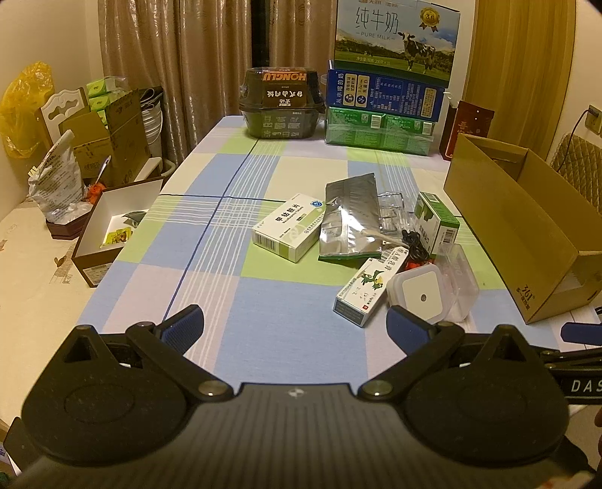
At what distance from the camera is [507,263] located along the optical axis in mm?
301

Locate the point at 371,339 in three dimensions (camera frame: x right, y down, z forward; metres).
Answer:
(0.077, 0.101, 0.271)

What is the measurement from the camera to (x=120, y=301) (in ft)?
0.953

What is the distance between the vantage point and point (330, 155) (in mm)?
585

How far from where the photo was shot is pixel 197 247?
368 mm

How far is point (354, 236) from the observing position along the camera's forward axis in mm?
329

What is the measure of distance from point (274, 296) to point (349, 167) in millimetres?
344

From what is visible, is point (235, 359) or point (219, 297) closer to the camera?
point (235, 359)

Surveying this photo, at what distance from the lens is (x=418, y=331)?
96 millimetres

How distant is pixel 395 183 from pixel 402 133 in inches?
6.68

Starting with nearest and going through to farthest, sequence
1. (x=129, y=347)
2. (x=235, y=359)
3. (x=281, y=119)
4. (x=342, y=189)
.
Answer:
(x=129, y=347) → (x=235, y=359) → (x=342, y=189) → (x=281, y=119)

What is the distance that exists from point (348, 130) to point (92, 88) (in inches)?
42.60

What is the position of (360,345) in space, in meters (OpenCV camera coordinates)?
(0.064, 0.105, 0.265)

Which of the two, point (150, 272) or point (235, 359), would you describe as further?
point (150, 272)

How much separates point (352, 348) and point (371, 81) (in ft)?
1.732

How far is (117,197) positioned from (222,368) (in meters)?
0.418

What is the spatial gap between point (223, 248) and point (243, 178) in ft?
0.608

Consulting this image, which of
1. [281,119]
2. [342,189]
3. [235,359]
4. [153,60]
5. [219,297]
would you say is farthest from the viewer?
[153,60]

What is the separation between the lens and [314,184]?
1.611 feet

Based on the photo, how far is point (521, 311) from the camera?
27.3 centimetres

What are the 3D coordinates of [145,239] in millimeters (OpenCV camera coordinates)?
(-228, -2, 378)

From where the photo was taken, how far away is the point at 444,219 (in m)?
0.298

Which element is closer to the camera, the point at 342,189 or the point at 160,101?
the point at 342,189
